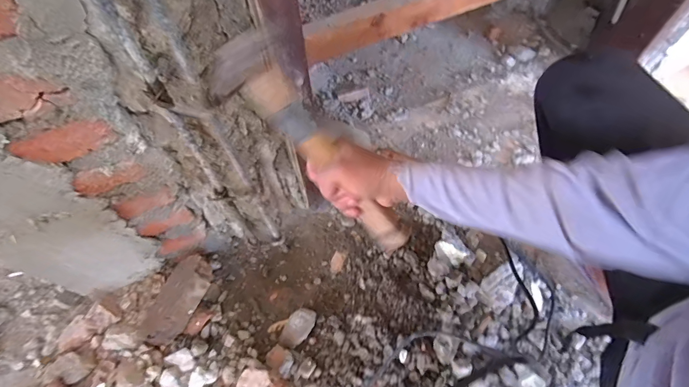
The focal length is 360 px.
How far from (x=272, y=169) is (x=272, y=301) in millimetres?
270

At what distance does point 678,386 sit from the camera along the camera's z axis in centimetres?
22.4

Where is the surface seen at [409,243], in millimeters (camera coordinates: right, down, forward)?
(134, 104, 742)

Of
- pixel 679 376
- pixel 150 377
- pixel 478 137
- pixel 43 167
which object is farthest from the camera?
pixel 478 137

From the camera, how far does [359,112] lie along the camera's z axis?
3.104ft

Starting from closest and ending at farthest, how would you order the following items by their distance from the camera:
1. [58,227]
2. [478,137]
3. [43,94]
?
[43,94] < [58,227] < [478,137]

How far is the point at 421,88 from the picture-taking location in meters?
0.999

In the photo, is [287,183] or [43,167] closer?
[43,167]

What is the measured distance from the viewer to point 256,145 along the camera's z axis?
54.6 cm

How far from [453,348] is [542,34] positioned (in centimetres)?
96.2

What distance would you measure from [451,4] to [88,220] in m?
0.688

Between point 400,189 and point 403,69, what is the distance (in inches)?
29.19

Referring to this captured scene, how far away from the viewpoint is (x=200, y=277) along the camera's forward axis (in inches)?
25.35

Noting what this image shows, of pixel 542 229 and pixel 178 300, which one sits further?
pixel 178 300

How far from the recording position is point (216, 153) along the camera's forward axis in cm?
53.0

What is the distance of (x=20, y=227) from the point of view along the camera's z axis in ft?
1.535

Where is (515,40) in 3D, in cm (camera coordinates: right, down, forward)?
(51.5, -46.1, 108.6)

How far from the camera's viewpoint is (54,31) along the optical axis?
0.324m

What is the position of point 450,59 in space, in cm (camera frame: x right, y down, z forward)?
(31.1, -39.3, 105.5)

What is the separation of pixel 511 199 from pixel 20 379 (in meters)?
0.842

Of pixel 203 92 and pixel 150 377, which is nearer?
pixel 203 92

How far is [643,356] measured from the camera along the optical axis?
0.326 meters

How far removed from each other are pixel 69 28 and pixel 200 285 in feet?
1.459
